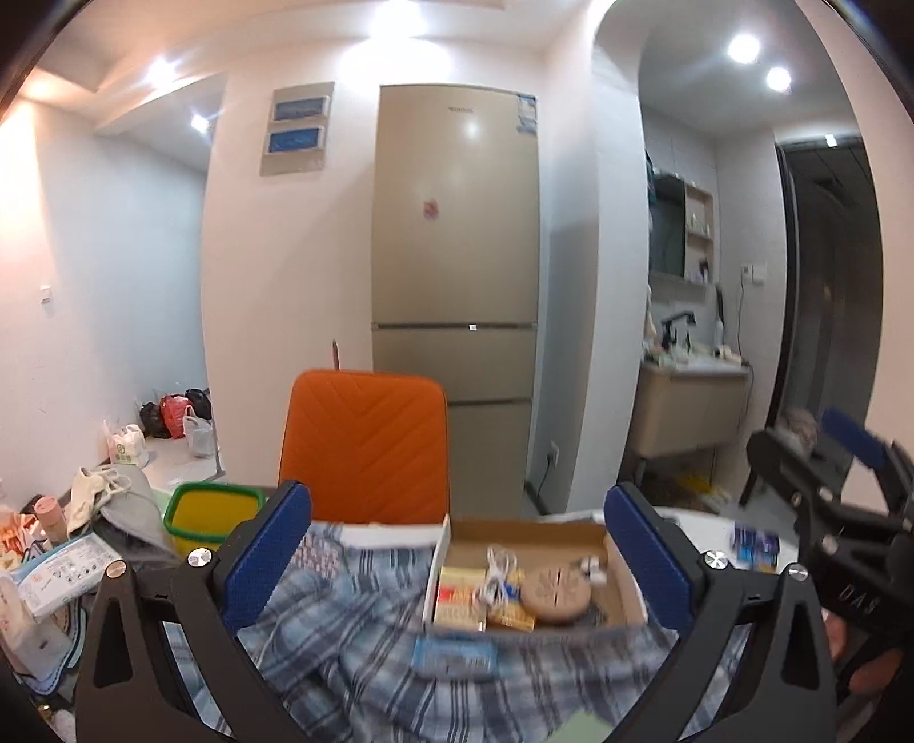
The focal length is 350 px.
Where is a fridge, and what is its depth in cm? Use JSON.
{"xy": [455, 215], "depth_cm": 95.3}
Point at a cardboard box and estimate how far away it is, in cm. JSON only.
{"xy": [537, 545], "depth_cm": 44.2}
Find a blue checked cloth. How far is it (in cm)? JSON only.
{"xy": [331, 640], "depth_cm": 26.1}
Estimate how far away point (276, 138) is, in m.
1.182
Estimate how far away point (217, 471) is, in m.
1.785
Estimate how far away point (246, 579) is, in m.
0.064
